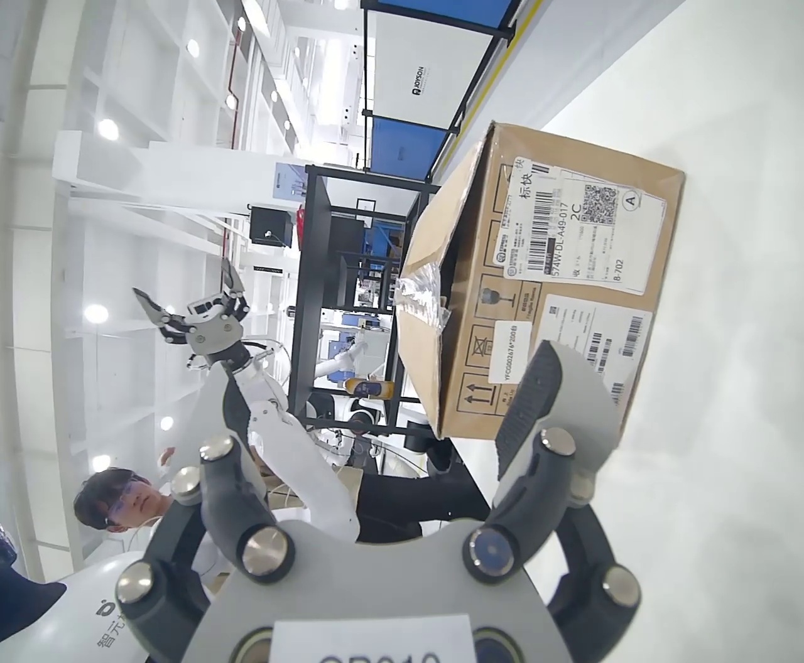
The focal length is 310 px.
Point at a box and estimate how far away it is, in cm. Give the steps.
Location: (545, 235)
Edge pixels: (490, 438), (566, 138)
Size in pixels = √((566 - 490)² + (438 - 138)²) = 309 px
Real size ≈ 23.8 cm
Distance = focal length × real size / size in pixels = 310 × 23.8 / 309 = 23.9 cm
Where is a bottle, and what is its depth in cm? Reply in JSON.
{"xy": [361, 387], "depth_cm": 106.5}
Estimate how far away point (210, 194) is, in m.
3.260
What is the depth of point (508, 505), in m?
0.068
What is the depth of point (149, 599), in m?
0.057
